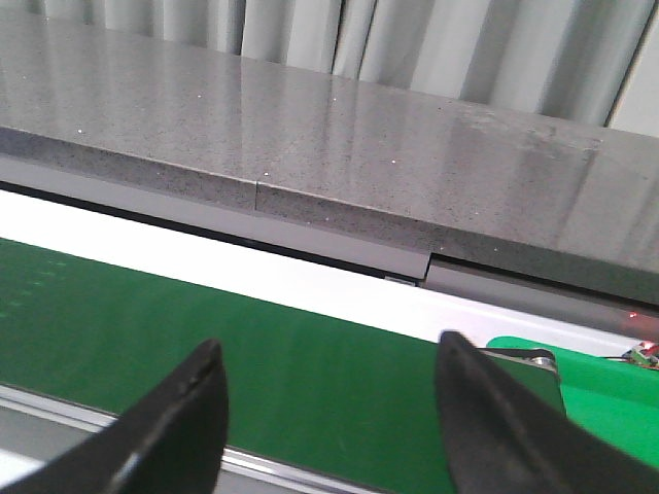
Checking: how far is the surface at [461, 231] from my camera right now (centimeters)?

Somewhere near 57.9 cm.

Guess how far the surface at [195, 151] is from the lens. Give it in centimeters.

Close to 65.4 cm.

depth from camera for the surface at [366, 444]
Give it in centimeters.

Somewhere near 34.2 cm.

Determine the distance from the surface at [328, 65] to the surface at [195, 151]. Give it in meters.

Somewhere around 0.576 m.

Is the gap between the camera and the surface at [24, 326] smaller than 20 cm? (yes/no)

no

